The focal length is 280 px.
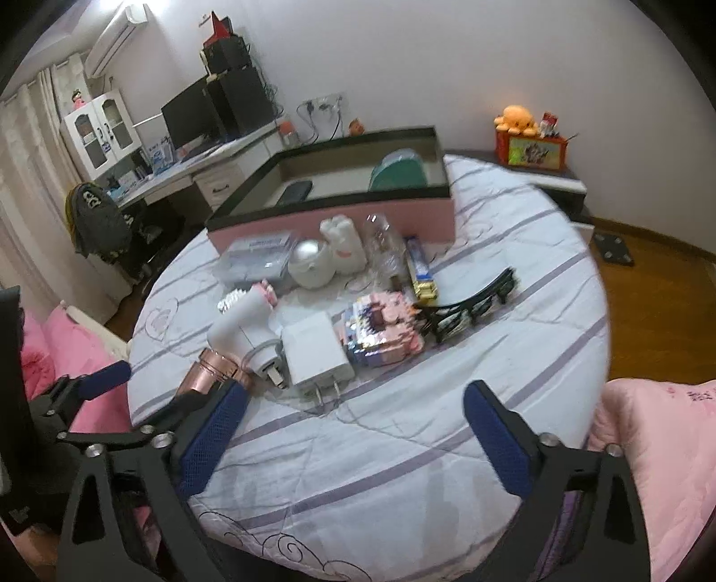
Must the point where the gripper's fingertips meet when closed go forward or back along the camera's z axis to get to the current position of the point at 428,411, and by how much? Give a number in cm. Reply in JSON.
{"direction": "forward", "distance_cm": 2.2}

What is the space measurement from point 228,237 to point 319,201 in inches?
5.14

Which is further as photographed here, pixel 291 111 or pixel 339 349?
pixel 291 111

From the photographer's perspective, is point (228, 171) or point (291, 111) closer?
point (228, 171)

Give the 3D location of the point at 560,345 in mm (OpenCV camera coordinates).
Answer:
(144, 27, 150)

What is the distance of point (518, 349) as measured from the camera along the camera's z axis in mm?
160

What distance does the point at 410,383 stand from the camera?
167 mm

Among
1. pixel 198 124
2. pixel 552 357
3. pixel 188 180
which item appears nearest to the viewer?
pixel 552 357

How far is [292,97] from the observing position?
1176 mm

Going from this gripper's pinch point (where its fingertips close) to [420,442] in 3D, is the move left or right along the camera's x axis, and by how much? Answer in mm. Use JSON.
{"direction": "right", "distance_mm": 37}

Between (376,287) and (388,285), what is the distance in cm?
1.1

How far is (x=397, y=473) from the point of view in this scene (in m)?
0.13

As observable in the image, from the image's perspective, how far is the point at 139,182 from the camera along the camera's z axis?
167.7 centimetres

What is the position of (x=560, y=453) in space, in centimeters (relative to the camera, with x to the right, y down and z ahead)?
(5.8, 4.1, 5.3)

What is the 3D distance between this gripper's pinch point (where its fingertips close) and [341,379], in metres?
0.05

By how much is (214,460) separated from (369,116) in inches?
60.20

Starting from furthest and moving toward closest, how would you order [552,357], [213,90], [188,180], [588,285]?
[188,180] > [213,90] > [588,285] > [552,357]

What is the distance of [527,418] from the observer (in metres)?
0.13

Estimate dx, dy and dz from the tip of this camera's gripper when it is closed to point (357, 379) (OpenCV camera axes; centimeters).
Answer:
(0.2, 1.1, 4.9)

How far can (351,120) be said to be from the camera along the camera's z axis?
4.033ft

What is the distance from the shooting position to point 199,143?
1.44 metres

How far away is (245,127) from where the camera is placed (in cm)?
107.8

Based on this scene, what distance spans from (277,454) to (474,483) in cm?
11.9

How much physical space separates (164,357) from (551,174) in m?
1.40

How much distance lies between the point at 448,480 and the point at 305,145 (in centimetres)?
49.5

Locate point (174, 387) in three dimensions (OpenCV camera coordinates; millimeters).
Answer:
(-164, 74, 208)

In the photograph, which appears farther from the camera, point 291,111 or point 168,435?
point 291,111
